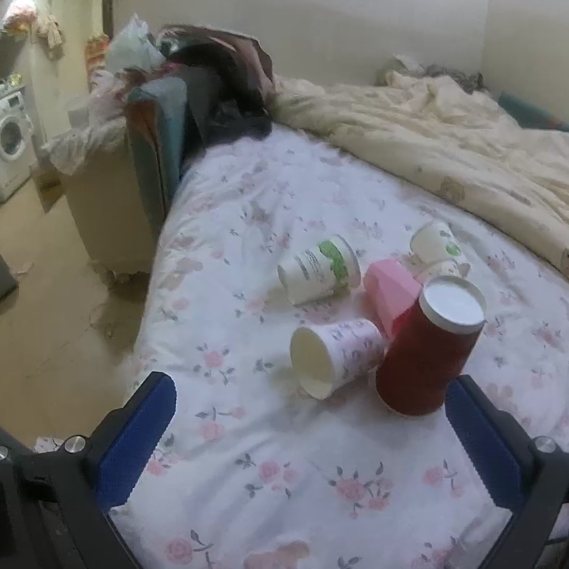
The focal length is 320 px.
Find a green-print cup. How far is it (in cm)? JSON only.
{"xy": [326, 269], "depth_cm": 35.9}
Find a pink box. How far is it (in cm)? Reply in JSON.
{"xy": [391, 287], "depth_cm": 34.7}
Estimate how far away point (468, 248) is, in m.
0.51
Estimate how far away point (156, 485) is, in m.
0.19
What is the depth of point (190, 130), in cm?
59.2
